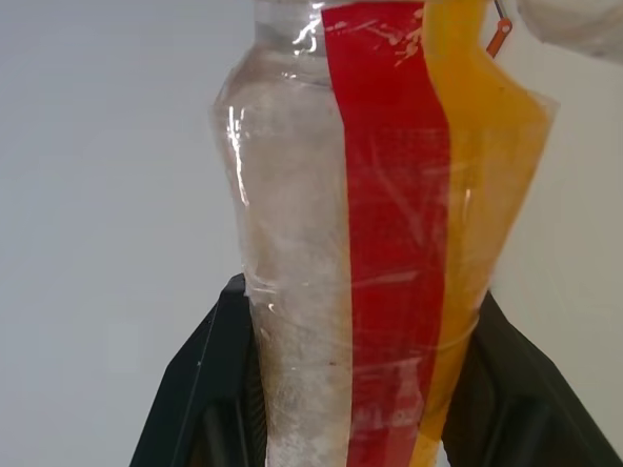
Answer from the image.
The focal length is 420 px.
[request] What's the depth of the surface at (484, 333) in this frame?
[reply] About 6 cm
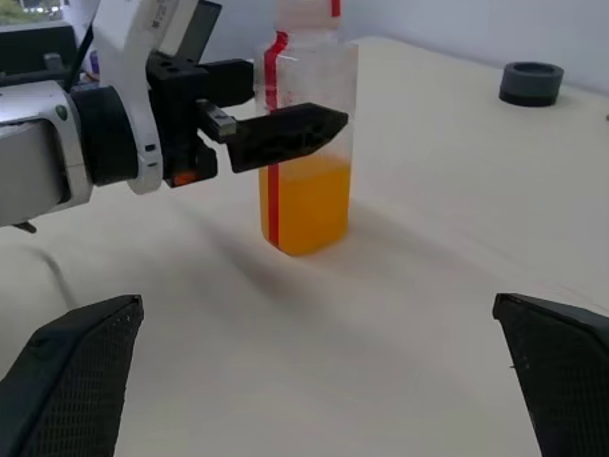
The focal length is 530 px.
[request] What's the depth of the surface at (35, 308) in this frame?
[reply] About 32 cm
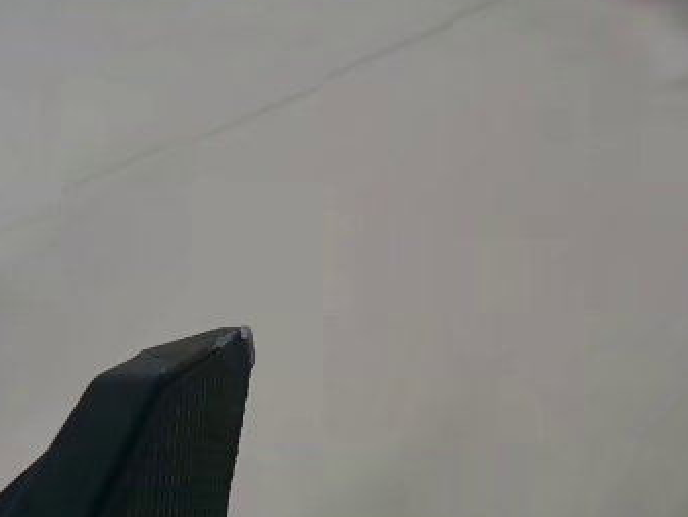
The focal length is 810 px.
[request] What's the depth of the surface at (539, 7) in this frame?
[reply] About 36 cm
